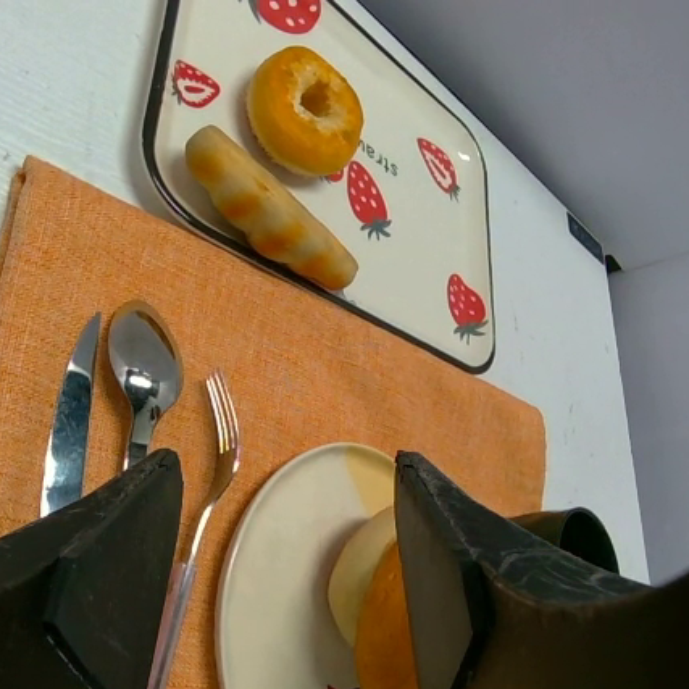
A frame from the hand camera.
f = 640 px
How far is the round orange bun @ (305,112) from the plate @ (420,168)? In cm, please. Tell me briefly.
Estimated: 19.1 cm.
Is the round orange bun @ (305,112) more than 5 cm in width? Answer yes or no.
yes
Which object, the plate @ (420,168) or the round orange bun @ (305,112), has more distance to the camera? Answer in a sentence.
The plate, it's more distant.
